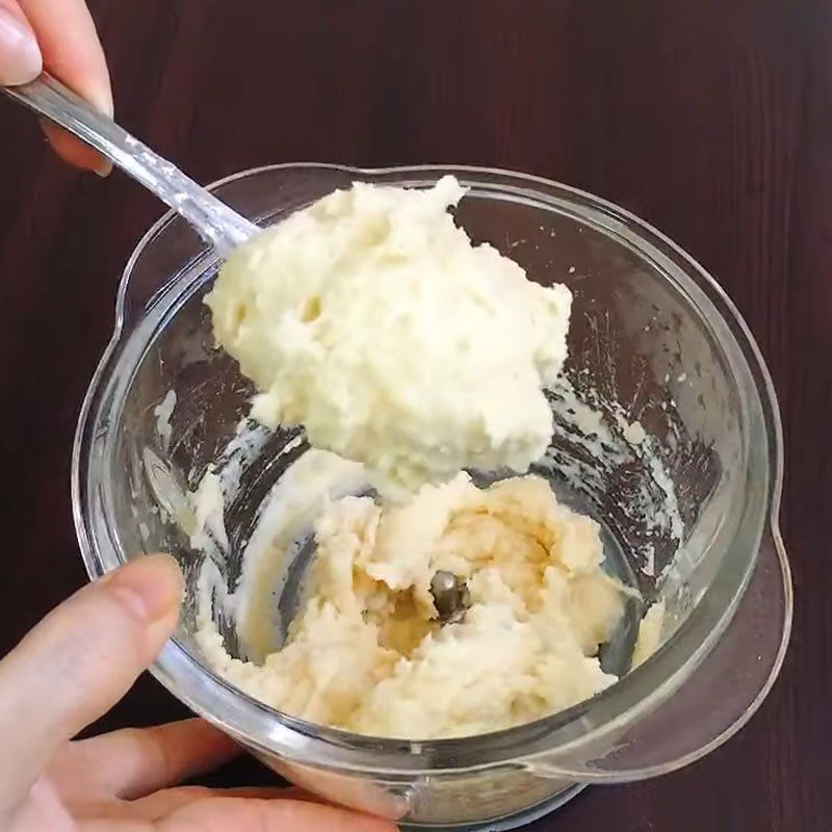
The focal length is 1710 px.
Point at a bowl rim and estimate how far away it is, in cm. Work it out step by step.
Location: (440, 750)
Endpoints: (175, 693), (757, 355)
Span in the image = √((757 − 175)² + (693 − 355)²) = 673 px
Real span ≈ 15.2 cm
Distance = focal length × real span ÷ span in the image = 1710 × 15.2 ÷ 673 = 38.6 cm
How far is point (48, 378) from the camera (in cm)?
51.9
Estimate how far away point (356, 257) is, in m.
0.382
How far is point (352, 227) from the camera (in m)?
0.387
